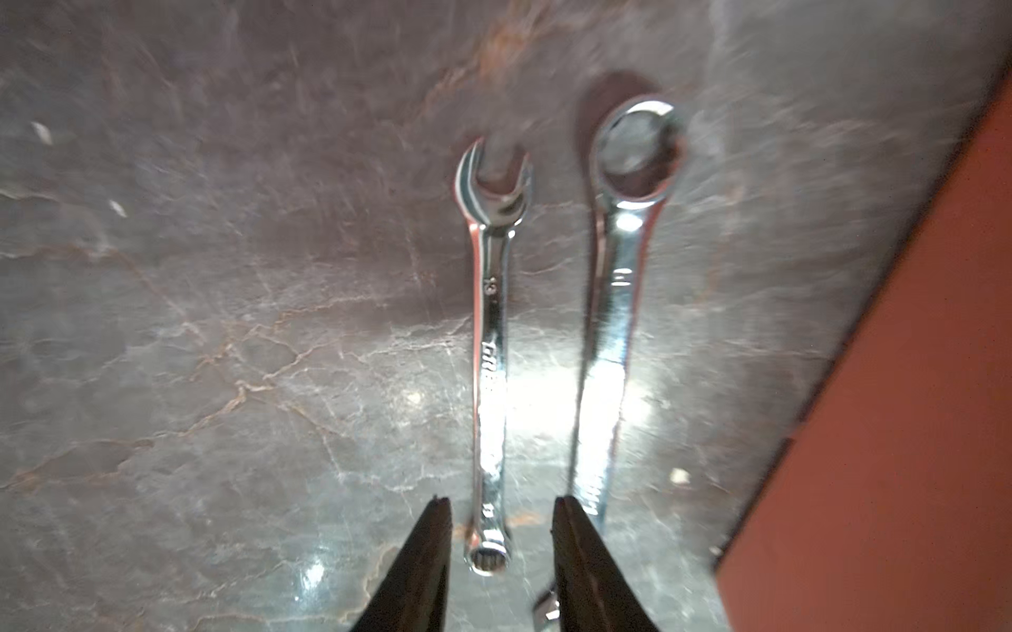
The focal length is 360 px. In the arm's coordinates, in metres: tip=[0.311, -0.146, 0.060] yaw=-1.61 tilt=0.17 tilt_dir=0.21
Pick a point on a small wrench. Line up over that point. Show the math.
Small wrench: pixel (492, 350)
Where the gripper would land: (508, 409)
Error right in the picture ≈ -0.006 m
Error up in the picture ≈ 0.024 m
Picture right, in the arm's axes = (cos(yaw), sin(yaw)) = (cos(-1.61), sin(-1.61)) = (-0.039, -0.999)
Picture up, in the arm's axes = (-sin(yaw), cos(yaw)) = (0.999, -0.039)
Move = error right × picture right + error up × picture up = -0.006 × (-0.039, -0.999) + 0.024 × (0.999, -0.039) = (0.024, 0.005) m
Target = tip + move = (0.311, -0.146) + (0.024, 0.005) = (0.335, -0.141) m
Distance to move = √(0.024² + 0.005²) = 0.025 m
Lined up already (within 0.02 m)? 0.025 ≥ 0.02, so no
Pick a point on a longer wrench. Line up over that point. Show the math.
Longer wrench: pixel (607, 328)
Where the gripper would land: (508, 409)
Error right in the picture ≈ 0.036 m
Error up in the picture ≈ 0.032 m
Picture right, in the arm's axes = (cos(yaw), sin(yaw)) = (cos(-1.61), sin(-1.61)) = (-0.039, -0.999)
Picture up, in the arm's axes = (-sin(yaw), cos(yaw)) = (0.999, -0.039)
Move = error right × picture right + error up × picture up = 0.036 × (-0.039, -0.999) + 0.032 × (0.999, -0.039) = (0.031, -0.037) m
Target = tip + move = (0.311, -0.146) + (0.031, -0.037) = (0.342, -0.183) m
Distance to move = √(0.031² + (-0.037)²) = 0.048 m
Lined up already (within 0.02 m)? 0.048 ≥ 0.02, so no
